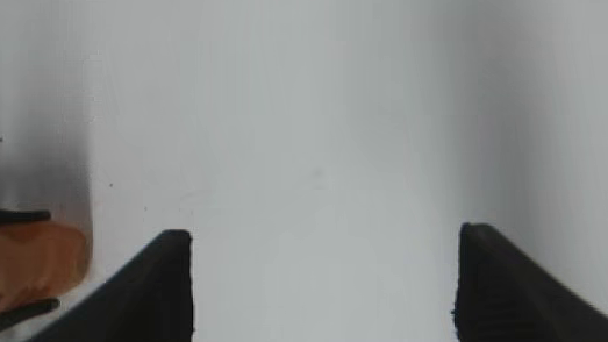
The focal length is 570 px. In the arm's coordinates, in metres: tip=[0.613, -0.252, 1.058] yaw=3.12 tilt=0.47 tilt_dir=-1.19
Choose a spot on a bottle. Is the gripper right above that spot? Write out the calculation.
Bottle: at (15, 264)
Going straight down, the gripper lands at: (396, 188)
Error right in the picture: about -0.233 m
Error up in the picture: about -0.044 m
Picture right, in the arm's axes = (cos(yaw), sin(yaw)) = (cos(3.12), sin(3.12)) = (-1.000, 0.022)
Picture up, in the arm's axes = (-sin(yaw), cos(yaw)) = (-0.022, -1.000)
Move = error right * picture right + error up * picture up = -0.233 * (-1.000, 0.022) + (-0.044) * (-0.022, -1.000) = (0.234, 0.039) m
Target = tip + move = (0.613, -0.252) + (0.234, 0.039) = (0.847, -0.213) m
Distance to move = sqrt(0.234^2 + 0.039^2) = 0.237 m
Lined up (within 0.02 m)? 0.237 >= 0.02, so no
